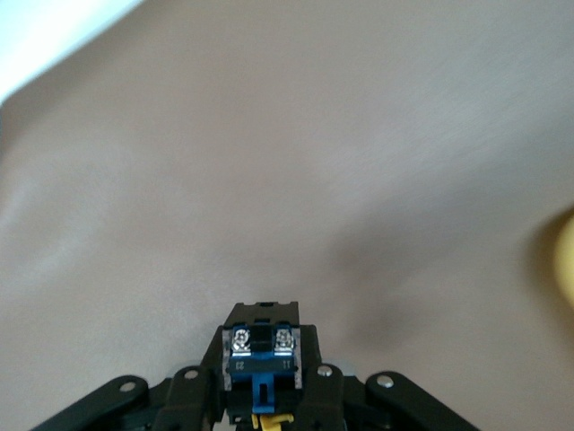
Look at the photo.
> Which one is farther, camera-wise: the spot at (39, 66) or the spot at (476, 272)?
spot at (39, 66)
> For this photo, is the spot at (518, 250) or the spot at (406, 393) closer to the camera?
spot at (406, 393)
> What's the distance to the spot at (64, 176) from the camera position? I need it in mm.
275
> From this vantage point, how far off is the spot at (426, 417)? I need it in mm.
91
